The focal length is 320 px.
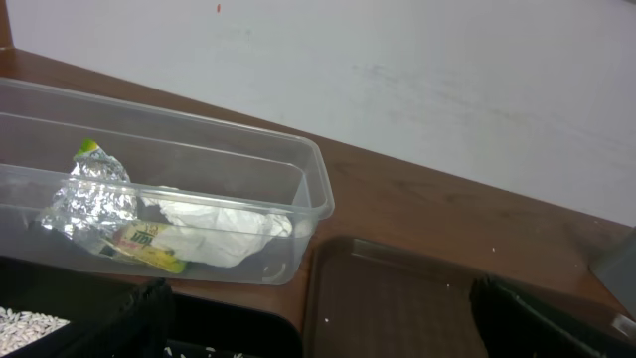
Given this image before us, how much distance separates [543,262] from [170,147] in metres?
0.52

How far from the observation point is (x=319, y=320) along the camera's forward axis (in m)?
0.28

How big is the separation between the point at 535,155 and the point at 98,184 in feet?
2.28

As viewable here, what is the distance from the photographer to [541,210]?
0.62 m

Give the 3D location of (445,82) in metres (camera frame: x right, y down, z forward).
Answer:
(0.219, -0.170, 0.564)

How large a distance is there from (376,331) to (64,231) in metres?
0.27

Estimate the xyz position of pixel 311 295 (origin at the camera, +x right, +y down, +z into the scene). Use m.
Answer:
(-0.008, 0.106, 0.292)

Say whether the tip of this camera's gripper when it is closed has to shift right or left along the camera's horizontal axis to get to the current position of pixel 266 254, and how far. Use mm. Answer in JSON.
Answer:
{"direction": "left", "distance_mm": 48}

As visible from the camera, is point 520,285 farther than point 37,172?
Yes

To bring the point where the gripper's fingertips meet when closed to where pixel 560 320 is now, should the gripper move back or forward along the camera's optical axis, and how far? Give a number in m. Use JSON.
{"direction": "back", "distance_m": 0.029}

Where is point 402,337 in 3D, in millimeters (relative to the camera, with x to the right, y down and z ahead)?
(74, 142, 287)

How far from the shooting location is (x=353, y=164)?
0.56 metres

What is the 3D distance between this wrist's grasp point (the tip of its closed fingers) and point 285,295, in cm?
21.1

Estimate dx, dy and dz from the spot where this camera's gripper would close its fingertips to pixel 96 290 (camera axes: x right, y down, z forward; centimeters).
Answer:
(-15.5, 4.4, 12.8)

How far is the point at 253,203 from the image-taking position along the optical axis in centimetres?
25.2

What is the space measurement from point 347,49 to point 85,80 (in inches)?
17.84

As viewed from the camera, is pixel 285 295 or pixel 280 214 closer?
pixel 280 214

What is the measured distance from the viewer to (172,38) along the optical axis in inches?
21.88

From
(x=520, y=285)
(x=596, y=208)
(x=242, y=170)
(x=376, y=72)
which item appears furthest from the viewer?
(x=596, y=208)

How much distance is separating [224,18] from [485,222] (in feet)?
1.79

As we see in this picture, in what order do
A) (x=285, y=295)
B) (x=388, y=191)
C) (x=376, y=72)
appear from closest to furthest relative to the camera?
(x=285, y=295), (x=388, y=191), (x=376, y=72)

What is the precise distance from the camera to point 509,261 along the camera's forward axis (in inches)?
17.51

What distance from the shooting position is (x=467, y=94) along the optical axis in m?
0.57

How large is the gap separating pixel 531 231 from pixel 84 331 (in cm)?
62.5

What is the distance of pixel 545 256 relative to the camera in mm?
482

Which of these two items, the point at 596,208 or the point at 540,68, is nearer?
the point at 540,68

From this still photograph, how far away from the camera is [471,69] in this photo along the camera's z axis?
0.55 m
